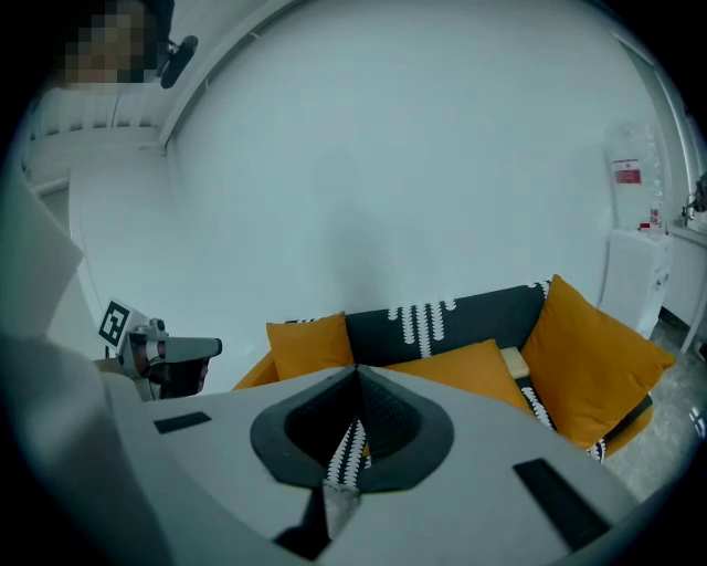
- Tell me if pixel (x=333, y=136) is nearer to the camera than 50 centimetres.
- no
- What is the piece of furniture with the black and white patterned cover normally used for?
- It is normally used for sitting or lounging on.
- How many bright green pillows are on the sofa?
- None; the pillows are orange.
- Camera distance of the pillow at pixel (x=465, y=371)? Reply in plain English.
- The depth is 48.5 centimetres.
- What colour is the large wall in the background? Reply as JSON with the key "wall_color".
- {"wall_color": "white"}
